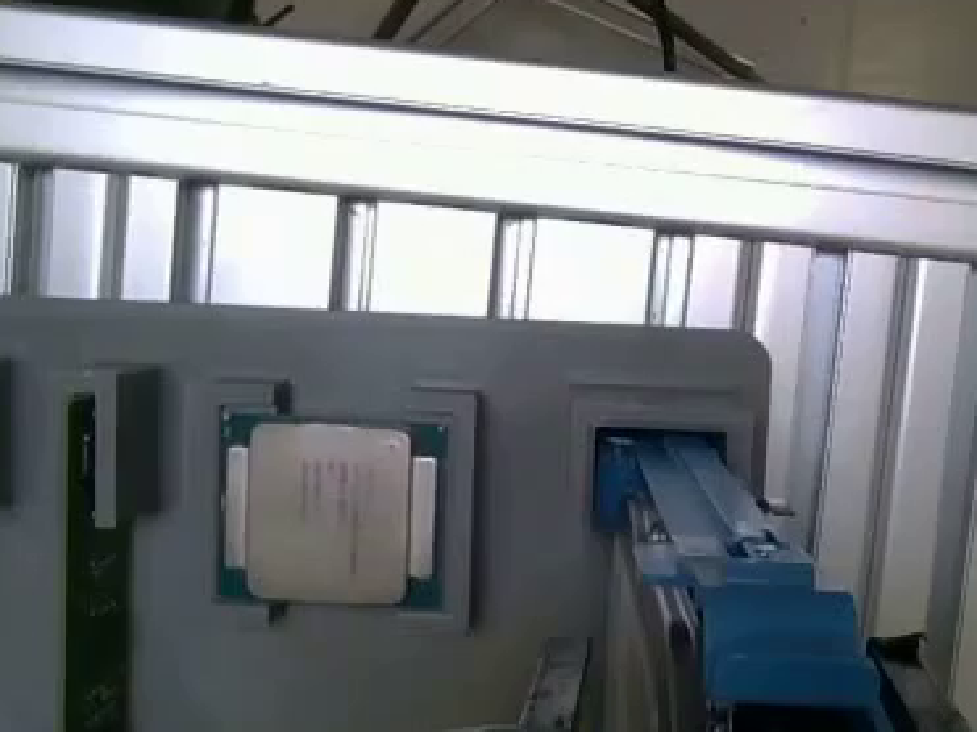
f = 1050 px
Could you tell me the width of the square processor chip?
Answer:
49 millimeters.
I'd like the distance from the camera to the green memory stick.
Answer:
241 millimeters.
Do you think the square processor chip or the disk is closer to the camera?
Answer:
The disk.
